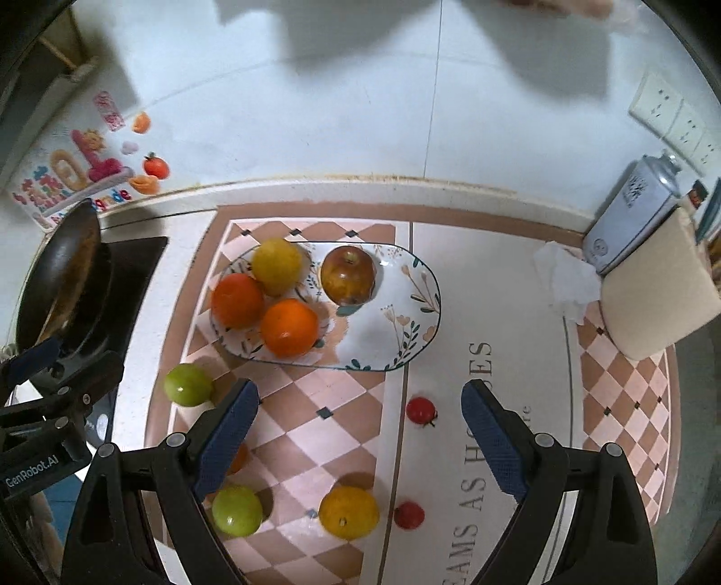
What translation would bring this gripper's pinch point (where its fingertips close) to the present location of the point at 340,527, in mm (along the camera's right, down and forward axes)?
(-17, 156, 56)

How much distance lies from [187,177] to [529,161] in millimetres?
529

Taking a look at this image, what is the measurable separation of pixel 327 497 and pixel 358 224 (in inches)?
13.42

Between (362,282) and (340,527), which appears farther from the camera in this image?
(362,282)

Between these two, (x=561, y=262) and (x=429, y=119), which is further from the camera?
(x=561, y=262)

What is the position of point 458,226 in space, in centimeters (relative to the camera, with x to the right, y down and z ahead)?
(14.4, -11.5, 37.4)

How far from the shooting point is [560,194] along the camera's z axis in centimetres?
32.1

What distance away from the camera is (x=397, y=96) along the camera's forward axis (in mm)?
244

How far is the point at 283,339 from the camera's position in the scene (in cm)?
26.6

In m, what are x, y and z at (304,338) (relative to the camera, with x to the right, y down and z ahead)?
(-0.053, 0.032, 0.272)

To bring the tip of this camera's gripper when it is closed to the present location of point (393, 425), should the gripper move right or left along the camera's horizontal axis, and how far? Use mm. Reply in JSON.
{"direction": "right", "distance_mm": 35}

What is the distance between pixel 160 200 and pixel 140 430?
1.321 feet

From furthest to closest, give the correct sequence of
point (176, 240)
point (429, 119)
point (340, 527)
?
point (176, 240), point (429, 119), point (340, 527)

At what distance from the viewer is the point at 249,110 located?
265 millimetres

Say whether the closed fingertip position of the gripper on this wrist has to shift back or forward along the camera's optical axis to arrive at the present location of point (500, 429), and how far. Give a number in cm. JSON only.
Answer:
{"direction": "back", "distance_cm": 5.5}

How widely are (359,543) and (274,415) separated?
17.5 centimetres

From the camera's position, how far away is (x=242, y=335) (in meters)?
0.311

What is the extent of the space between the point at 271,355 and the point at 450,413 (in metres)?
0.204

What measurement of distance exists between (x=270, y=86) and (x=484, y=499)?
1.721 feet

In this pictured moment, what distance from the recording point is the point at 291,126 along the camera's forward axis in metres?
0.294

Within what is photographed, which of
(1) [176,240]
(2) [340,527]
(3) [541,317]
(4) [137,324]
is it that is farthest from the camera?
(1) [176,240]

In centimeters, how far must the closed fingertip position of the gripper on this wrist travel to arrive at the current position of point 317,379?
18.0

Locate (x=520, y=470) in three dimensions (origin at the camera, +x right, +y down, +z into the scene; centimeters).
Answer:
(4.6, 4.7, 5.9)

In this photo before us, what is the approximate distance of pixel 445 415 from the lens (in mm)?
272

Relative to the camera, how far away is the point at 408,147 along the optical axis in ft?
1.029

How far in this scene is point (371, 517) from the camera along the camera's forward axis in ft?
0.642
